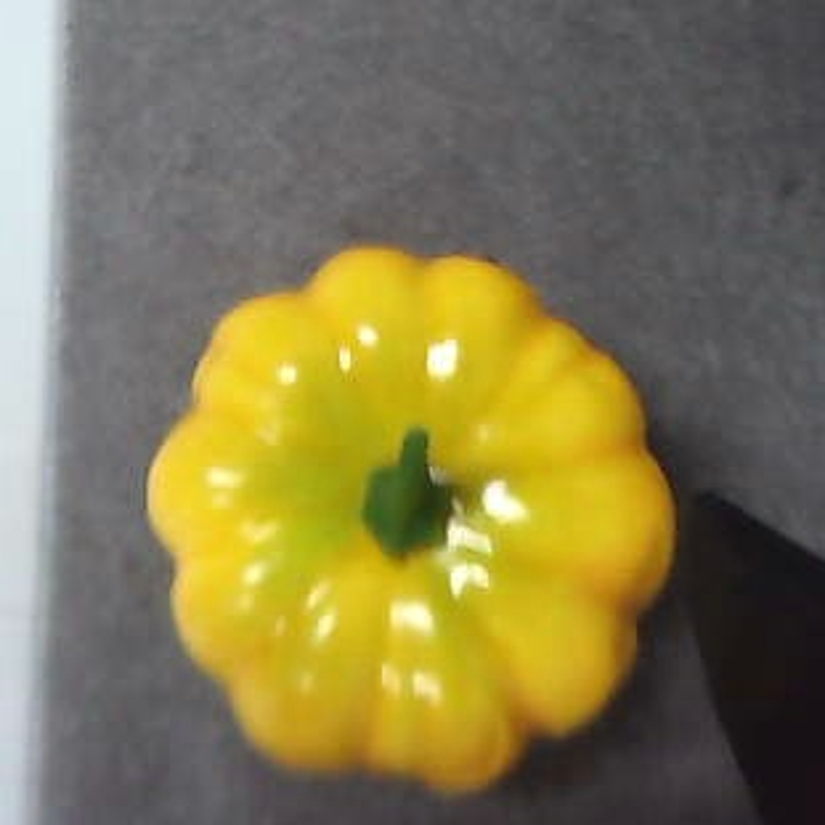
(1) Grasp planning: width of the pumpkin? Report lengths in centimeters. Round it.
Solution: 8 cm.
